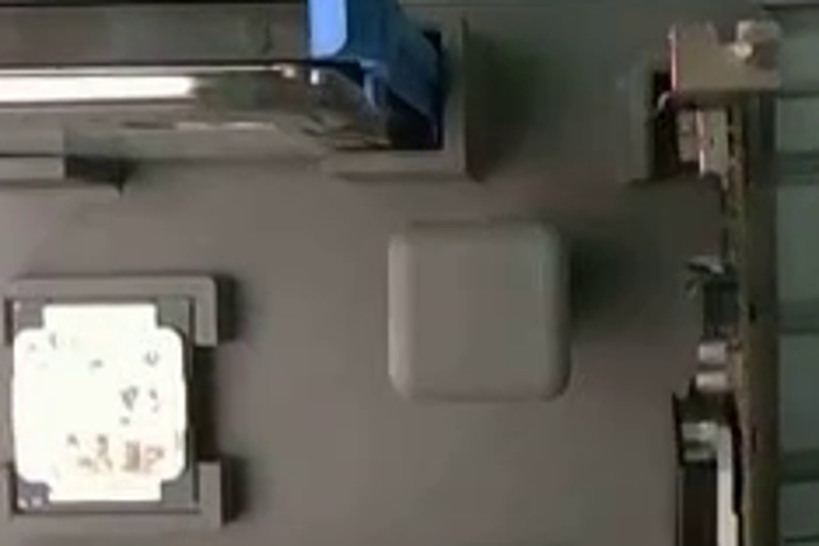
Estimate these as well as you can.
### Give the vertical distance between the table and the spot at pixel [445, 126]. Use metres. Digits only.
0.037

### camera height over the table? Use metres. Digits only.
0.361

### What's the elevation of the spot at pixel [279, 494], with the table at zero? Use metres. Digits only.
0.000

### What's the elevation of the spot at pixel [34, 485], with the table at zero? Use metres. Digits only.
0.017

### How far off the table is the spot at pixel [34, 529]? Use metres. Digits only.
0.015

